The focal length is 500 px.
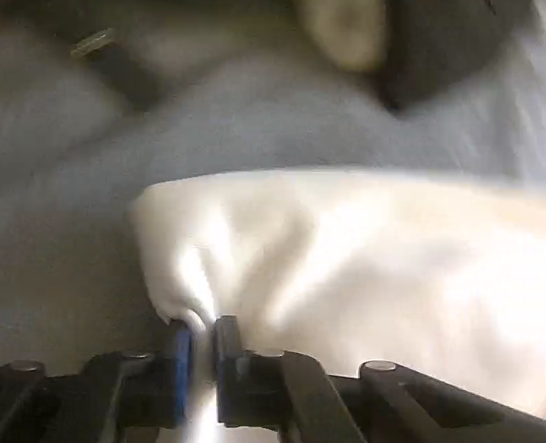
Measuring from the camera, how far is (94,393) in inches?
3.08

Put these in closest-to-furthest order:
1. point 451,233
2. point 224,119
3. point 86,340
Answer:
point 86,340, point 451,233, point 224,119

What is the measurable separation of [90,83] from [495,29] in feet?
1.029

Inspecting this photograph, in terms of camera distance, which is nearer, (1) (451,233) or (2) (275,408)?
(2) (275,408)

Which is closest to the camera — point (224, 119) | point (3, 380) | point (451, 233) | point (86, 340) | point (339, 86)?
point (3, 380)

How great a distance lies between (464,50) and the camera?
0.322 m

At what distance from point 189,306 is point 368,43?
19.9 centimetres

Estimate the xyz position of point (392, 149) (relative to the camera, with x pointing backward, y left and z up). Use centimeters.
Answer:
(-24.1, -5.8, 3.4)

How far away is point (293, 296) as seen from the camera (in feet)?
0.521

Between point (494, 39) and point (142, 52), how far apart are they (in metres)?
0.274

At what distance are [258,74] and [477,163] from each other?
0.410 feet

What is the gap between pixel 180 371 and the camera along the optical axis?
0.326 feet

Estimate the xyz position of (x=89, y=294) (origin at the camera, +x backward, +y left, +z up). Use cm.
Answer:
(-16.0, 6.0, -2.5)

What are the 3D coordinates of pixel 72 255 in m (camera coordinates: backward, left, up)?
(-0.165, 0.068, -0.012)

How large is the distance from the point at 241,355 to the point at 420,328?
0.264ft

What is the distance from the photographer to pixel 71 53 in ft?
0.703

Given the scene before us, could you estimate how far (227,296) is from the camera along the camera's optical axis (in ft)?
0.499

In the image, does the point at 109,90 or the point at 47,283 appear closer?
the point at 47,283

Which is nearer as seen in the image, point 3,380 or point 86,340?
point 3,380

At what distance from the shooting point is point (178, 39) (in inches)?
9.44

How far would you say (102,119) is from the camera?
7.85 inches

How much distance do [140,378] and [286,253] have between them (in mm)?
79

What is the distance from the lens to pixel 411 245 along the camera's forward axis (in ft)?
0.593
